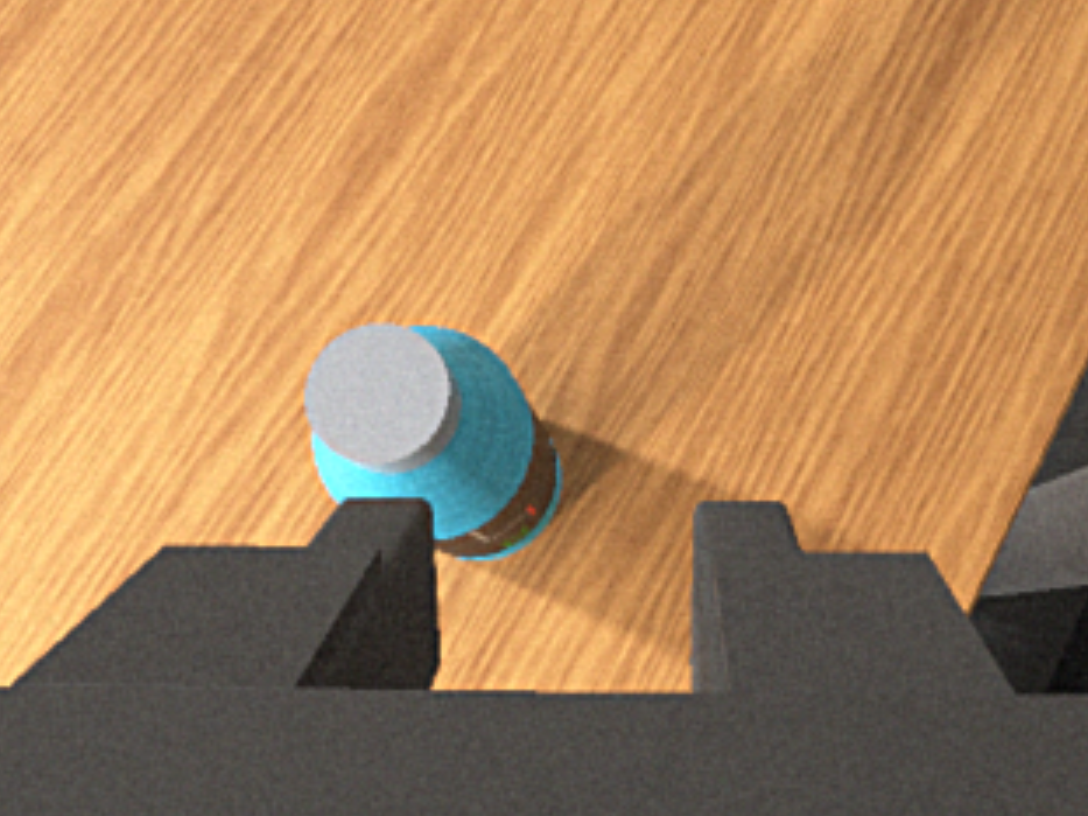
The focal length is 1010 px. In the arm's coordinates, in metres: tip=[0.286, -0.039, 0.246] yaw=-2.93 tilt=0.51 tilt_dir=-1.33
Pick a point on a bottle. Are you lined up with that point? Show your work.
Bottle: at (435, 436)
Going straight down, the gripper lands at: (626, 615)
Gap right in the picture ≈ -0.036 m
Gap up in the picture ≈ 0.034 m
Picture right, in the arm's axes = (cos(yaw), sin(yaw)) = (cos(-2.93), sin(-2.93)) = (-0.978, -0.210)
Picture up, in the arm's axes = (-sin(yaw), cos(yaw)) = (0.210, -0.978)
Move = gap right * picture right + gap up * picture up = -0.036 * (-0.978, -0.210) + 0.034 * (0.210, -0.978) = (0.042, -0.026) m
New position = tip + move = (0.286, -0.039) + (0.042, -0.026) = (0.328, -0.065) m
Distance to move = sqrt(0.042^2 + (-0.026)^2) = 0.049 m
Lined up (within 0.02 m)? 0.049 >= 0.02, so no
